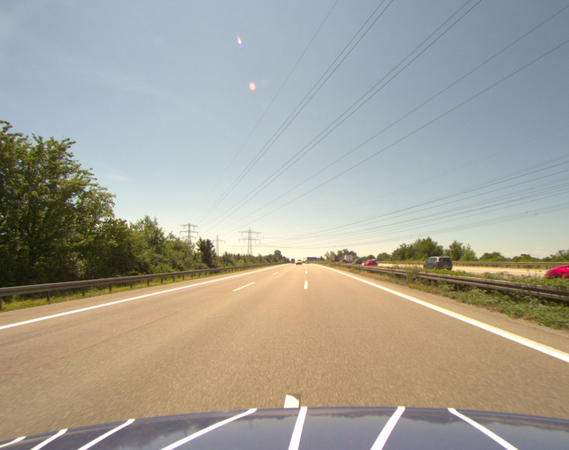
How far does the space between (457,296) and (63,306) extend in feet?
52.0

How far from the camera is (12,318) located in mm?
9776

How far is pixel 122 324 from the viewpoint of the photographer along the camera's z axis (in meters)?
8.03

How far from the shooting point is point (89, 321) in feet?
28.9

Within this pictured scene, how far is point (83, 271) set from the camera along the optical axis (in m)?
19.7

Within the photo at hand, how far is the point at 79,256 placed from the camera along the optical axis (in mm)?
21832

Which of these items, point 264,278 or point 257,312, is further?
point 264,278

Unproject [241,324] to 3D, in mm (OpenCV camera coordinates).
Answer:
(-1108, 2618, 7367)

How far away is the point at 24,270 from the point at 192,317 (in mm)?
13689

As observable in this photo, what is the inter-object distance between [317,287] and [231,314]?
8137 millimetres

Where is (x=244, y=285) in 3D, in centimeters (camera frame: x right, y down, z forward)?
(-267, 415, 1949)

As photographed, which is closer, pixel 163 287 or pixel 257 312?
pixel 257 312

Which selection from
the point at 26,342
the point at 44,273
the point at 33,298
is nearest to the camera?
the point at 26,342

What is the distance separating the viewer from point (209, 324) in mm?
7534

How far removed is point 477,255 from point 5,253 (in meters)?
57.3

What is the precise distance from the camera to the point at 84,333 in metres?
7.20

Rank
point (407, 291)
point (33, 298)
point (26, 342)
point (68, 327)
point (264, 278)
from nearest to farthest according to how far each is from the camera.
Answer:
point (26, 342), point (68, 327), point (407, 291), point (33, 298), point (264, 278)

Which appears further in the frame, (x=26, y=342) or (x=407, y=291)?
(x=407, y=291)

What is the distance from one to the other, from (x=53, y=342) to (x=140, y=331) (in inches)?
65.7

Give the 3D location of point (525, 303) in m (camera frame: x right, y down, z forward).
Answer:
(6.66, 2.15, 7.27)

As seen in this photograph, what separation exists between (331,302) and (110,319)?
286 inches

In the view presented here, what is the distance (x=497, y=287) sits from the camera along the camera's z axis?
28.7 ft

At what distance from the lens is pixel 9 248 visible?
53.7 ft
